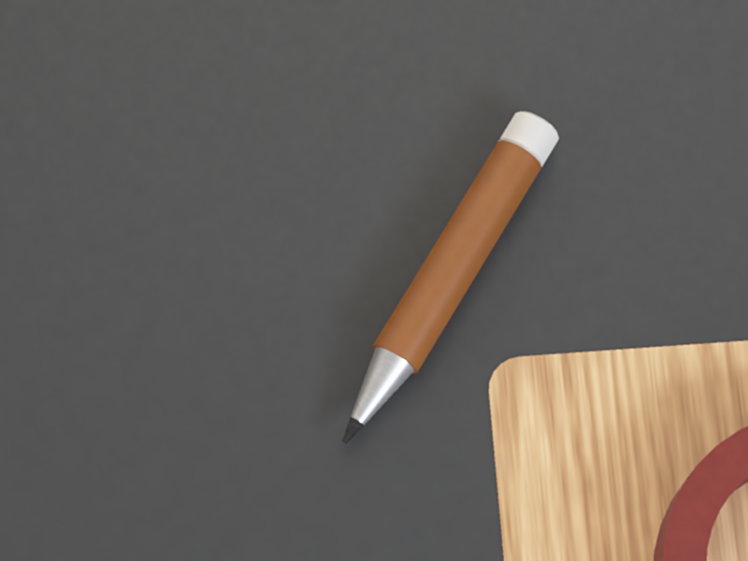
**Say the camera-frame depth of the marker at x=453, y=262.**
Around 71.1 cm

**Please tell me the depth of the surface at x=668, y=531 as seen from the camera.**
Around 67.9 cm

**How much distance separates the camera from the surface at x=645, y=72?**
Around 74.8 cm

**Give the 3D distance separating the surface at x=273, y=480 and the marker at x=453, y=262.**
Around 9.5 cm

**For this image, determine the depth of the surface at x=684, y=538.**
Around 67.9 cm

